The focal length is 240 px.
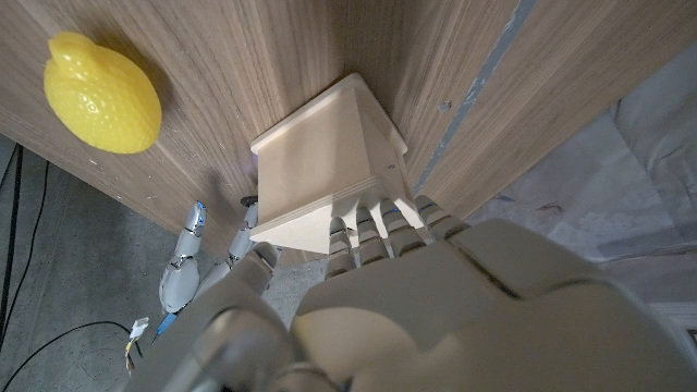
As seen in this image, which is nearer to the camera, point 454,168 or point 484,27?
point 484,27

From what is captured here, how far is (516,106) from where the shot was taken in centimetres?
31.3

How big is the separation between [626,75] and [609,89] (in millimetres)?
20

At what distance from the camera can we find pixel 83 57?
0.455 feet

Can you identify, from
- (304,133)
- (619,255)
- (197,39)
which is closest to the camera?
(197,39)

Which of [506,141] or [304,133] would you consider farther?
[506,141]

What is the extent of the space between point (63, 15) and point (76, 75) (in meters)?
0.045

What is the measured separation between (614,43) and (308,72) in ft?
1.047

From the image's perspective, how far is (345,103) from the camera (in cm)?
20.6

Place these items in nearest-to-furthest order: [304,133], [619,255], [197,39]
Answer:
[197,39]
[304,133]
[619,255]

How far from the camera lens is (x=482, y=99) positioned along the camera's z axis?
29.1 centimetres

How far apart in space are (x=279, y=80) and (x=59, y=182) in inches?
45.09

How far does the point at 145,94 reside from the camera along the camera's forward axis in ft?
0.566

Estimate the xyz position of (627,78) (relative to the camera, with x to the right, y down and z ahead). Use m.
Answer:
(0.357, -0.143, 0.304)

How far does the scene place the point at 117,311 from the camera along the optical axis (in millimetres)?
741

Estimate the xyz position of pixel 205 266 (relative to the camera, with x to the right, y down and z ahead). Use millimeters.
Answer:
(-448, 190, 785)

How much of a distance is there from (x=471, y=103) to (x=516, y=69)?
0.051 meters

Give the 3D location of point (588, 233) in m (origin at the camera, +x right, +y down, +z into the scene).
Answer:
(0.401, 0.047, 0.396)

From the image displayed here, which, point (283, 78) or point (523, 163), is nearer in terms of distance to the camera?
point (283, 78)

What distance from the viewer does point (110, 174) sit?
0.281 meters

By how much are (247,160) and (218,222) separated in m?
0.190

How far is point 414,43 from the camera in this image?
212 mm

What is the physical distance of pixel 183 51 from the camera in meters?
0.180
